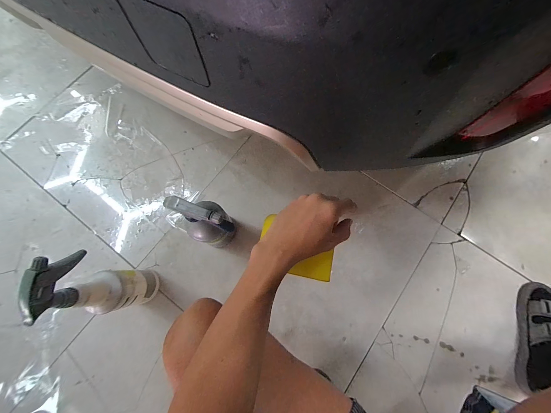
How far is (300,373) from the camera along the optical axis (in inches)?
13.11

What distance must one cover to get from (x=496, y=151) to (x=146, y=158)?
1.068m

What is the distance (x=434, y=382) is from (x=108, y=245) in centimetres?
91.5

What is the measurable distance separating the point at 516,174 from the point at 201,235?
36.20 inches

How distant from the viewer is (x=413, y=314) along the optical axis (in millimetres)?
598

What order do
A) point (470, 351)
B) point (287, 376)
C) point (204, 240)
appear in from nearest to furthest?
point (287, 376) → point (204, 240) → point (470, 351)

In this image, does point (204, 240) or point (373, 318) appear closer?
point (204, 240)

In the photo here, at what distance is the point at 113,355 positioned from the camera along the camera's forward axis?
2.188 feet

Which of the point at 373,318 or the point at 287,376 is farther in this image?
the point at 373,318

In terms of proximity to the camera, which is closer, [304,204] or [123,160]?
[304,204]

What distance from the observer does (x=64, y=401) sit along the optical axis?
0.553m

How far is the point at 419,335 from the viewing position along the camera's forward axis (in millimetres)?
587

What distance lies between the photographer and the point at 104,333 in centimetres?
65.4

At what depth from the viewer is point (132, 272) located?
0.514 m

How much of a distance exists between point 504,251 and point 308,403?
0.689 meters

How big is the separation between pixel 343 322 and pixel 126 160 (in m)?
0.787

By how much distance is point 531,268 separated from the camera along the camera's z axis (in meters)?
0.624

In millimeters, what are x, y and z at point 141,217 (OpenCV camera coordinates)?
(-392, 31, 685)

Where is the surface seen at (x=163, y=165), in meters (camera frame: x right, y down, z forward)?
(-0.338, -0.124, 0.706)

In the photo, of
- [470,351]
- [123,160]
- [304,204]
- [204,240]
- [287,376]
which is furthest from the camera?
[123,160]

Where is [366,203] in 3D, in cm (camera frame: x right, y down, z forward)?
(26.5, -0.8, 67.6)

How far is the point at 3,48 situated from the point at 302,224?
4.228 ft

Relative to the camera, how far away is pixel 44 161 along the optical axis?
0.700 meters
